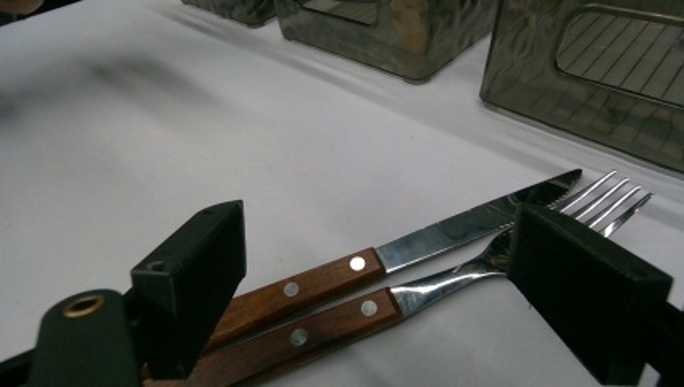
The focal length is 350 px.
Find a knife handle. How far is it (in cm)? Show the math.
Pixel: (257, 310)
Edges: (282, 279), (296, 313)
Span in pixels = sqrt((296 - 282)^2 + (313 - 279)^2) = 37 px
Actual span: about 1.4 cm
Distance from the camera = focal length * actual span / span in pixels = 350 * 1.4 / 37 = 13.2 cm
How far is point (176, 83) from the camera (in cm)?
27.8
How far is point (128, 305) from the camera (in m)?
0.061
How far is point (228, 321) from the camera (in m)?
0.127
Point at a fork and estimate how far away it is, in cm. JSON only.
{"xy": [312, 336], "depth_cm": 12.2}
